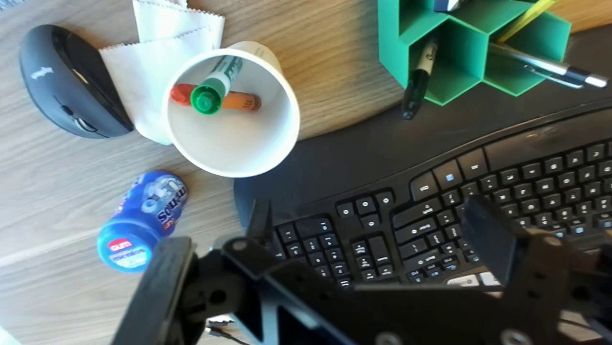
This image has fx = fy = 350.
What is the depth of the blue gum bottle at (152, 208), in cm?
32.5
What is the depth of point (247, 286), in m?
0.11
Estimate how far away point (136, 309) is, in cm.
8.6
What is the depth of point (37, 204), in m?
0.40
